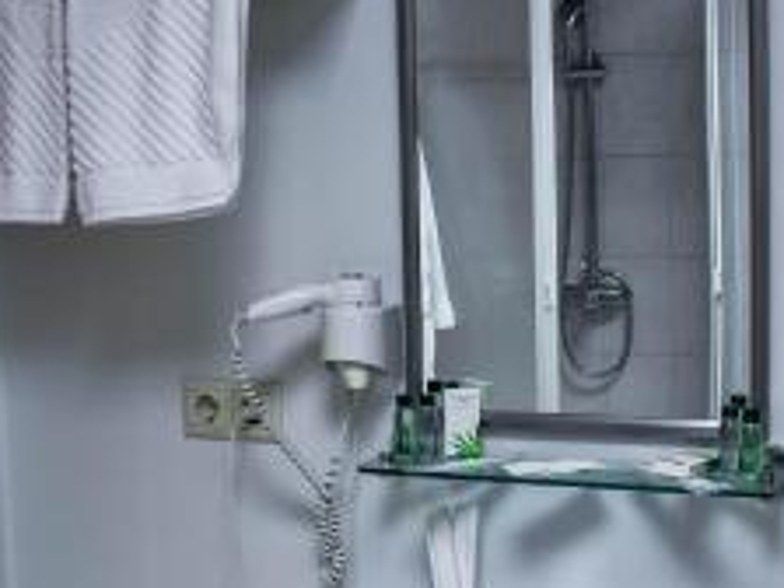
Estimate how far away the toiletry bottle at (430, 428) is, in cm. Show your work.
Edges: (430, 383), (435, 462)
Real size ≈ 10.1 cm
Apparent size = sqrt((435 - 430)^2 + (462 - 383)^2) = 79 px
Focal length ≈ 1390 px
Depth = focal length * real size / apparent size = 1390 * 10.1 / 79 = 177.7 cm
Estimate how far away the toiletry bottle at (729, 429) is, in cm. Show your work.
Edges: (733, 394), (724, 474)
Real size ≈ 9.3 cm
Apparent size = sqrt((733 - 724)^2 + (474 - 394)^2) = 81 px
Depth = focal length * real size / apparent size = 1390 * 9.3 / 81 = 159.6 cm
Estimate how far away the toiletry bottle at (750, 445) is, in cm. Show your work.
Edges: (752, 403), (751, 479)
Real size ≈ 8.6 cm
Apparent size = sqrt((752 - 751)^2 + (479 - 403)^2) = 76 px
Depth = focal length * real size / apparent size = 1390 * 8.6 / 76 = 157.3 cm
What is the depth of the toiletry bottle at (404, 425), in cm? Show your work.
Edges: (411, 395), (402, 465)
Real size ≈ 9.0 cm
Apparent size = sqrt((411 - 402)^2 + (465 - 395)^2) = 71 px
Depth = focal length * real size / apparent size = 1390 * 9.0 / 71 = 176.2 cm
